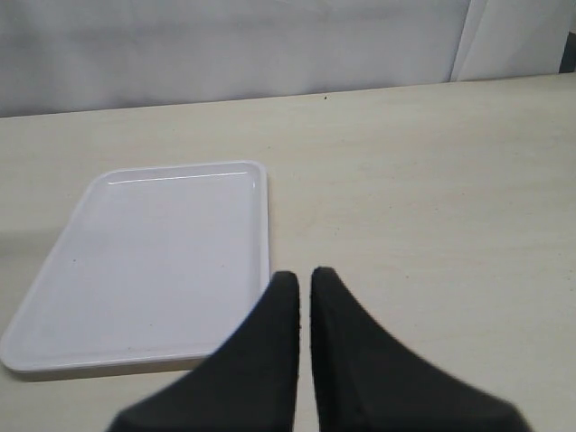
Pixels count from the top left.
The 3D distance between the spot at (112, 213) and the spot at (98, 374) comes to 19.8 cm.
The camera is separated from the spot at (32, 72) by 67.7 cm.
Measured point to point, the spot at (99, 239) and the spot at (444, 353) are 32.9 cm apart.
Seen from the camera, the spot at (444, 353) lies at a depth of 32.3 cm.
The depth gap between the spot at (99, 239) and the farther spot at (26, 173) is 11.6 cm.
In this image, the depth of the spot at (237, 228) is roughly 44.7 cm.
